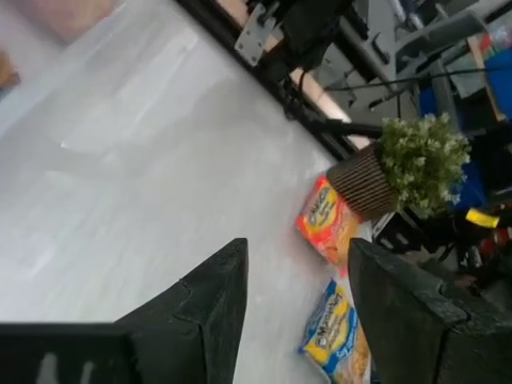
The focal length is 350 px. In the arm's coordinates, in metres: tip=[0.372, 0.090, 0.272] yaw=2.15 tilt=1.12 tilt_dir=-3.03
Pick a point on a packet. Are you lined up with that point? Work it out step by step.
Packet: at (335, 347)
Going straight down, the gripper lands at: (52, 356)
Gap right in the picture: about 0.324 m
Gap up in the picture: about 0.040 m
Picture right, in the arm's axes = (cos(yaw), sin(yaw)) = (cos(2.15), sin(2.15)) = (-0.547, 0.837)
Picture up, in the arm's axes = (-sin(yaw), cos(yaw)) = (-0.837, -0.547)
Move = gap right * picture right + gap up * picture up = 0.324 * (-0.547, 0.837) + 0.040 * (-0.837, -0.547) = (-0.211, 0.249) m
New position = tip + move = (0.372, 0.090) + (-0.211, 0.249) = (0.161, 0.339) m
Distance to move = sqrt((-0.211)^2 + 0.249^2) = 0.326 m
Lined up (within 0.02 m)? 0.326 >= 0.02, so no
